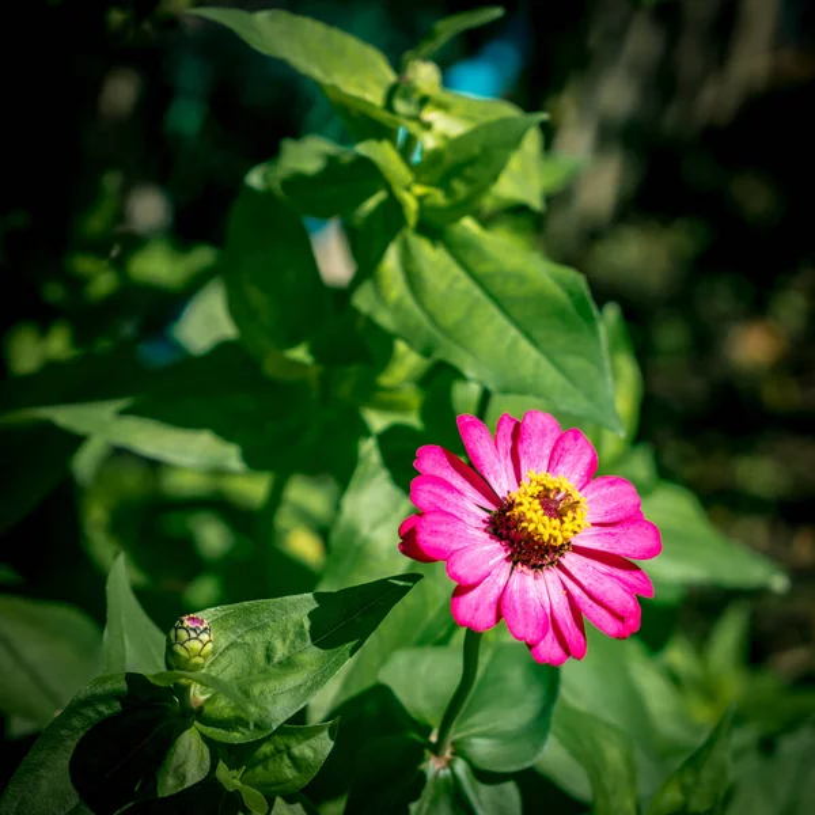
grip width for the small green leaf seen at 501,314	3.1cm
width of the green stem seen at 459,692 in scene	0.3cm
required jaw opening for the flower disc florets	1.8cm
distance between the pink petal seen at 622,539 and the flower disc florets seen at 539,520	1.8cm
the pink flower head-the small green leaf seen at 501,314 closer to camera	The pink flower head
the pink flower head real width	5.3cm
